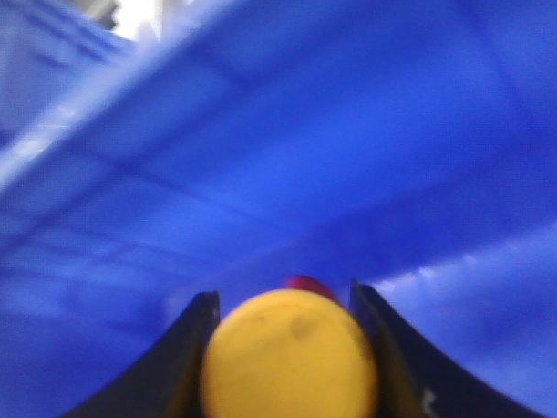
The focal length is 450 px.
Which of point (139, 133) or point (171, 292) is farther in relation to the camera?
point (171, 292)

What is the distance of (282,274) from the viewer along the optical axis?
28.2 cm

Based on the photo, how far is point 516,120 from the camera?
20.1 centimetres

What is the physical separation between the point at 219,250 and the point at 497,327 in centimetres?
16.4

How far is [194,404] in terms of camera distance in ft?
0.285

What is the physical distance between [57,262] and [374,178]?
0.192 meters

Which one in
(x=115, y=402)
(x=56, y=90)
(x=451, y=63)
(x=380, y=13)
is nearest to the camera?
(x=115, y=402)

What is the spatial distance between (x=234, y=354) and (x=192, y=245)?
0.193 metres

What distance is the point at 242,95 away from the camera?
0.549 feet

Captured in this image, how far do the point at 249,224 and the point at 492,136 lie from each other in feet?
0.442

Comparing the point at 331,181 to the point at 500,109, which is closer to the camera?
the point at 500,109

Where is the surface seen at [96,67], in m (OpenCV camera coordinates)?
(-0.190, -0.147, 0.466)

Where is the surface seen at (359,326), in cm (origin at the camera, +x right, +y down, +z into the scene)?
(1.7, 2.5, 9.7)

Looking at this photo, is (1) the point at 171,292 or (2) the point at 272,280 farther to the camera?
(1) the point at 171,292

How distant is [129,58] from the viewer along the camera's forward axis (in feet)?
0.504

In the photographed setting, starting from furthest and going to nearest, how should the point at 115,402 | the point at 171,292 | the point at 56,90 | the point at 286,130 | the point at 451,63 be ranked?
the point at 56,90, the point at 171,292, the point at 286,130, the point at 451,63, the point at 115,402

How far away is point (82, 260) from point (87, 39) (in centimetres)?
29.4

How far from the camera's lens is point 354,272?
0.818 ft

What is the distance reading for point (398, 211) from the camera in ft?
0.797

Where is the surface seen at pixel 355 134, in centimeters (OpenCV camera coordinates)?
(3.4, -3.3, 19.6)

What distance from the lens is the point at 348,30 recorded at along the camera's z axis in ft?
0.481

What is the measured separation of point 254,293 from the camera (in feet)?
0.952

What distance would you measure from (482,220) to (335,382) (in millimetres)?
156
